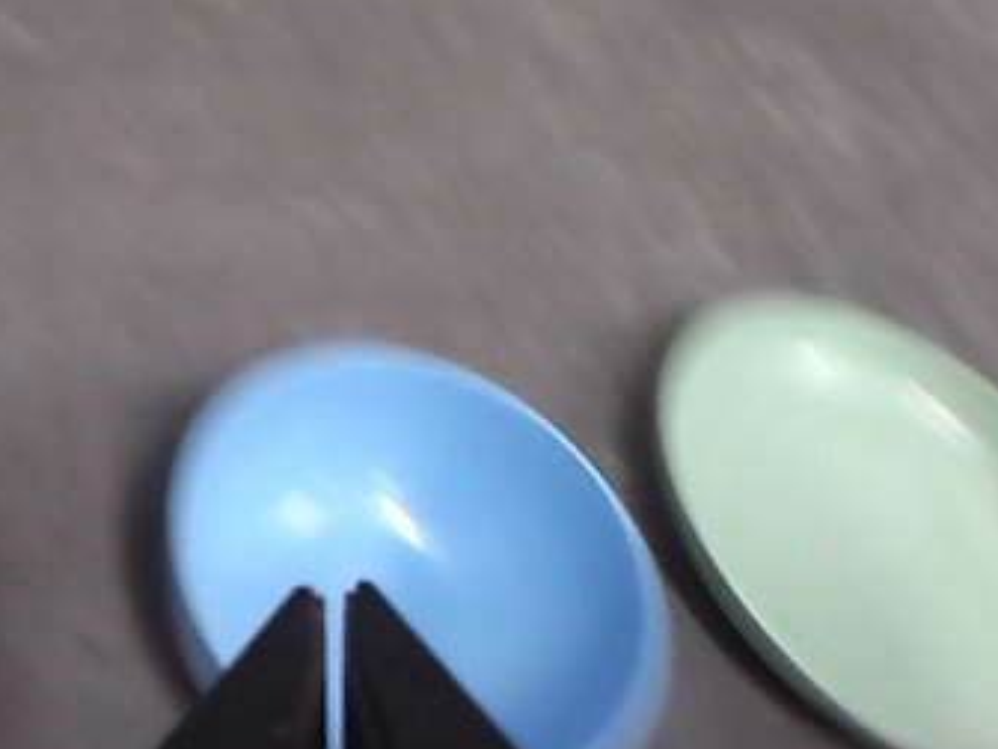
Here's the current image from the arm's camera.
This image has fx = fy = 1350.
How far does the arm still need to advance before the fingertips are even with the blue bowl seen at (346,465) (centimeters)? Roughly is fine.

Along the gripper's pointing direction, the blue bowl seen at (346,465) lies ahead of the fingertips by 25cm.

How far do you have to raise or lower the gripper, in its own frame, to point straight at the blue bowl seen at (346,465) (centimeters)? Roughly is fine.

The gripper's vertical error to the blue bowl seen at (346,465), expressed in its own frame, is 12cm down.

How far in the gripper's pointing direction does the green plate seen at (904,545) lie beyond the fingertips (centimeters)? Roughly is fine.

Counting only the direction the gripper points, the green plate seen at (904,545) is ahead of the jaw tips by 33cm.

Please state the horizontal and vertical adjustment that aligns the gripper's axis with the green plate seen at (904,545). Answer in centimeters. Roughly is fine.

In the tool frame, pointing the fingers straight at the green plate seen at (904,545) calls for a shift of 21cm right and 19cm down.

